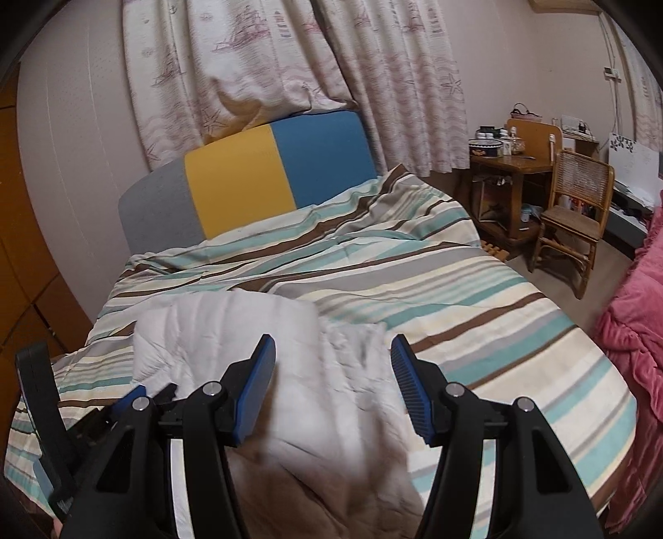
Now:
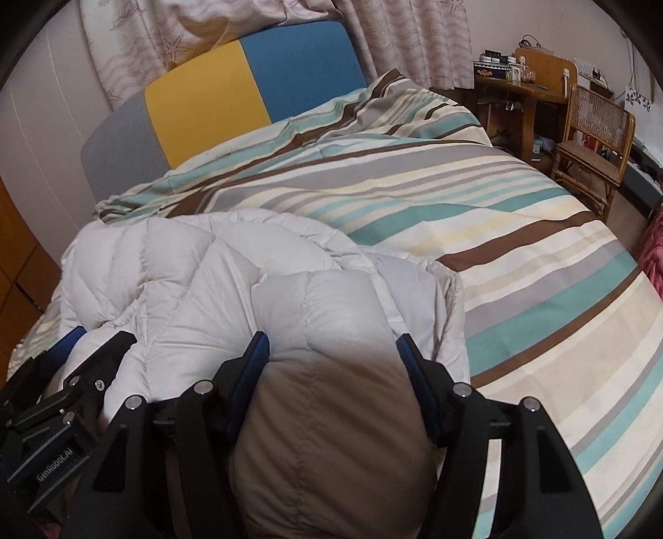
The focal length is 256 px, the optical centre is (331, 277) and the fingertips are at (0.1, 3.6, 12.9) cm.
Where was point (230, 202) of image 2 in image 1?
[288, 293]
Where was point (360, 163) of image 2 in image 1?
[377, 270]
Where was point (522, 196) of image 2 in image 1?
[485, 290]
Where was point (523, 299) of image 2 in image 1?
[471, 357]
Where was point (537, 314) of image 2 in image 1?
[480, 364]
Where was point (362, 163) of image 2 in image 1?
[378, 269]
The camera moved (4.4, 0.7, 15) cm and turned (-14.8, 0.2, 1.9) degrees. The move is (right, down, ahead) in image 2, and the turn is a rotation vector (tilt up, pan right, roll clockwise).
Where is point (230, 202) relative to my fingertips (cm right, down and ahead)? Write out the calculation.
Same point in image 1: (288, 293)
Lens distortion: too large to triangulate
Depth ≈ 26.8 cm
Right of the camera ≈ -11.6 cm
Down from the camera ≈ -8.6 cm
From the fingertips = (right, down, depth) − fingertips = (-11.6, -8.6, 26.8) − (0.1, 3.6, 12.9) = (-11.7, -12.2, 13.9) cm
Would the fingertips close on that exact spot? no
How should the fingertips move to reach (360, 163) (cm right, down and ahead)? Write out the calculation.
Same point in image 1: (377, 270)
Lens distortion: too large to triangulate
Depth ≈ 28.4 cm
Right of the camera ≈ 3.4 cm
Down from the camera ≈ -13.6 cm
From the fingertips = (right, down, depth) − fingertips = (3.4, -13.6, 28.4) − (0.1, 3.6, 12.9) = (3.3, -17.2, 15.5) cm
Would the fingertips close on that exact spot? no
